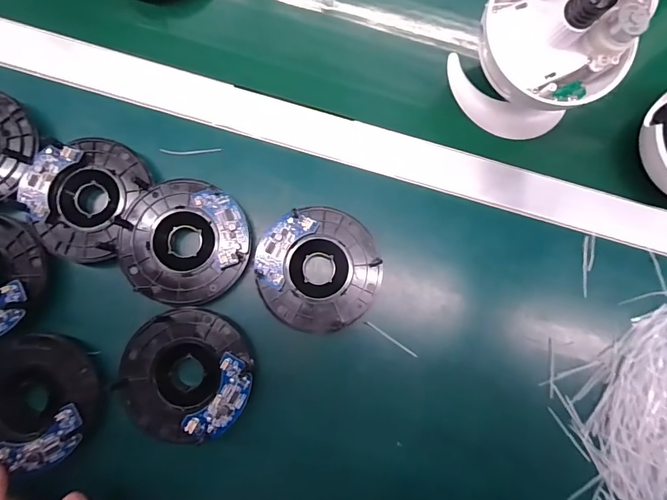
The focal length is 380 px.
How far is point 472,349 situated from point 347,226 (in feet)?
0.495

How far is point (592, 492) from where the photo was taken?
1.054 feet

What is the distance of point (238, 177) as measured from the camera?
34.6 cm

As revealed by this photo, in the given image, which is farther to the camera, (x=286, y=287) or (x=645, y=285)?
(x=645, y=285)

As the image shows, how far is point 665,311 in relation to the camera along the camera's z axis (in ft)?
1.113

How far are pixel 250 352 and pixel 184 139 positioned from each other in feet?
0.648

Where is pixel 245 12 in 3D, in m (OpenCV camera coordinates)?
(-0.090, -0.242, 0.392)

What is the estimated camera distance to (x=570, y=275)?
344mm

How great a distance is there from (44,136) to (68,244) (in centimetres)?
10.1

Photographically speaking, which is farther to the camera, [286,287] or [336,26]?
[336,26]

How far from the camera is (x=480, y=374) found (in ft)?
1.088

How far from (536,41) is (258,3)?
10.50 inches

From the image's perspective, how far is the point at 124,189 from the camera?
32.2 centimetres

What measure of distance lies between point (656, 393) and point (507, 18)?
33.1cm

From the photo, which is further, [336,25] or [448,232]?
[336,25]

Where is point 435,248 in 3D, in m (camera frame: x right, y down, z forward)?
(0.089, -0.001, 0.338)

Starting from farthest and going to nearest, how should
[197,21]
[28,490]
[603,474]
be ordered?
[197,21] → [603,474] → [28,490]

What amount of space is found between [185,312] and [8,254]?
0.485ft

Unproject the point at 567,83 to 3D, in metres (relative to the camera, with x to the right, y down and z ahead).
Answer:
(0.189, -0.135, 0.311)

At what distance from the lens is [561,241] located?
0.345 metres

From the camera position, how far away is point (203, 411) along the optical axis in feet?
0.974

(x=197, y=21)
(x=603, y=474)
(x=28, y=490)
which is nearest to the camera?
(x=28, y=490)

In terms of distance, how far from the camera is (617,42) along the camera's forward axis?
0.933 ft
